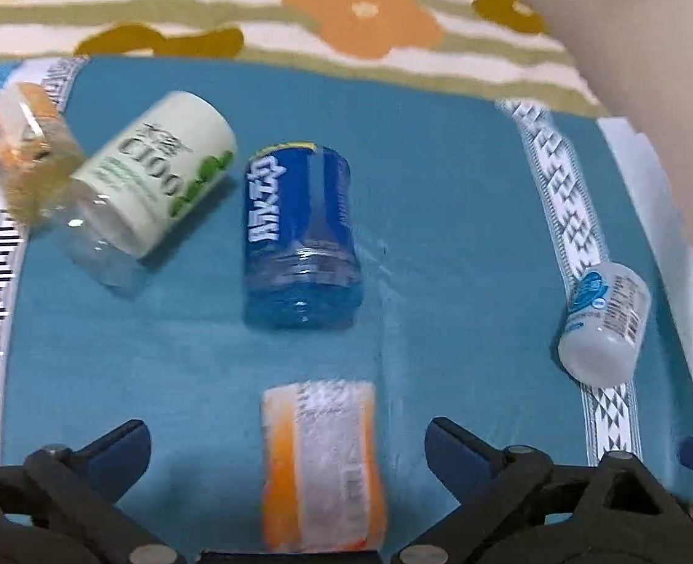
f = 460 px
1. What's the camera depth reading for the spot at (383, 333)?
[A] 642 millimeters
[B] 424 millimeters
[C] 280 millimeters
C
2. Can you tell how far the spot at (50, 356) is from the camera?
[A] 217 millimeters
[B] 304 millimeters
A
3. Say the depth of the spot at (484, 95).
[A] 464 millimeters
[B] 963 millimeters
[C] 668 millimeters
C
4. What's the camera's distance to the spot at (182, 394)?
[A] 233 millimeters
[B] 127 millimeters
A
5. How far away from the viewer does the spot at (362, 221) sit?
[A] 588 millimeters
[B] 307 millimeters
B
